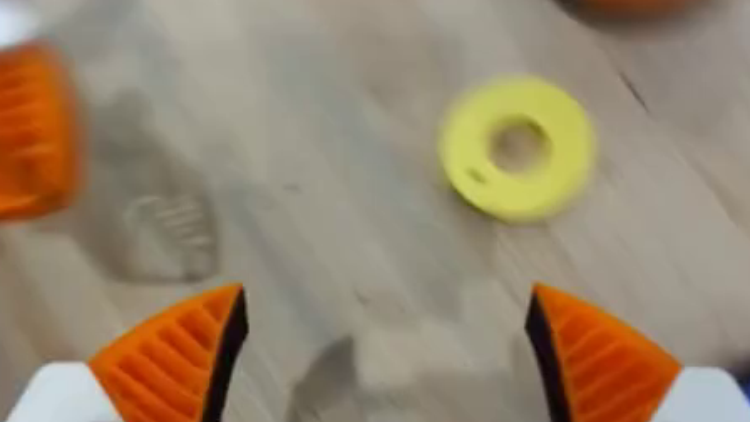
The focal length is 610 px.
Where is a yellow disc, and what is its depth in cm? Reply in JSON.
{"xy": [521, 195], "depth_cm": 36.5}
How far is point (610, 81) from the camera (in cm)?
38.7
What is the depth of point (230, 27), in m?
0.41
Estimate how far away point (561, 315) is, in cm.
16.3
